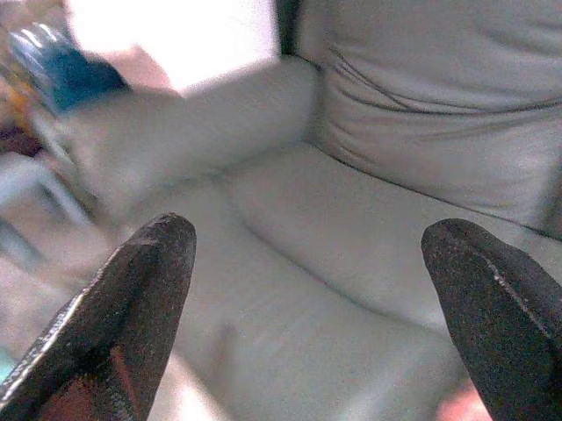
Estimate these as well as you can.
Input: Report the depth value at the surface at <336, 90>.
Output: In camera coordinates, the surface at <336, 90> has a depth of 83.3 centimetres.
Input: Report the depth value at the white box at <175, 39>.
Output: In camera coordinates, the white box at <175, 39> has a depth of 81.3 centimetres.
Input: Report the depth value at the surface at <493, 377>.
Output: In camera coordinates, the surface at <493, 377> has a depth of 7.3 centimetres.
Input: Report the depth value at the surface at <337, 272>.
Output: In camera coordinates, the surface at <337, 272> has a depth of 58.6 centimetres.
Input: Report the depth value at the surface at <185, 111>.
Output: In camera coordinates, the surface at <185, 111> has a depth of 82.6 centimetres.
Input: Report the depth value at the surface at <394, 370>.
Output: In camera coordinates, the surface at <394, 370> has a depth of 43.8 centimetres.
